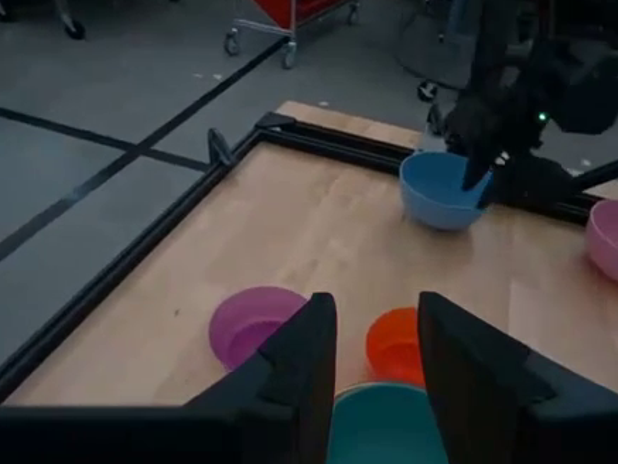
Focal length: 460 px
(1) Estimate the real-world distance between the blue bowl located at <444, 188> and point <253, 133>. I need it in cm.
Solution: 36.2cm.
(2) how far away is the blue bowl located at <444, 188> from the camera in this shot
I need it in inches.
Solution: 28.7in.
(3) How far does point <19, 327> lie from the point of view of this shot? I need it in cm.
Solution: 139.6cm.
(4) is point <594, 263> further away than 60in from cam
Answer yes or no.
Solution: No.
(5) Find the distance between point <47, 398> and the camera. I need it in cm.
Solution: 46.0cm.
